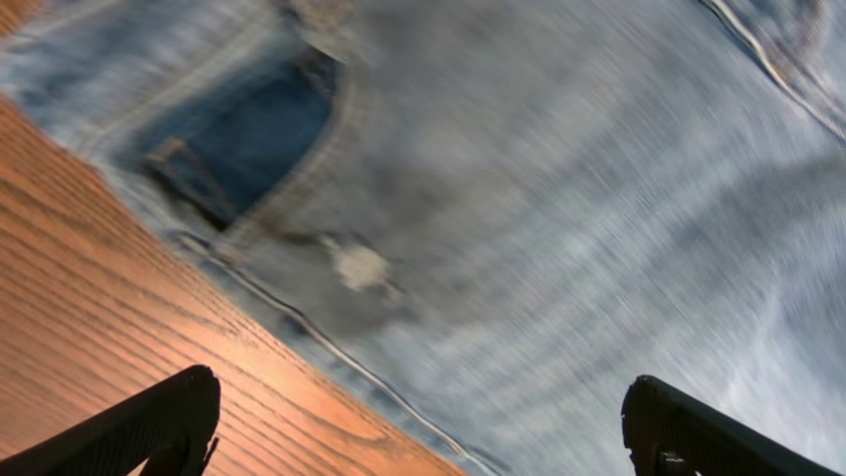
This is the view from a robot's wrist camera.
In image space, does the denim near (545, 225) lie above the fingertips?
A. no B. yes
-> B
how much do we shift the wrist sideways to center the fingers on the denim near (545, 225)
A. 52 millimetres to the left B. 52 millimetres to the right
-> B
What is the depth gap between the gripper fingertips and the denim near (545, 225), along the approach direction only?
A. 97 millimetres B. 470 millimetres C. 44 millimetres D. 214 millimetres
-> A
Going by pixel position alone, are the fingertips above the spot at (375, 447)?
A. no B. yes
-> B
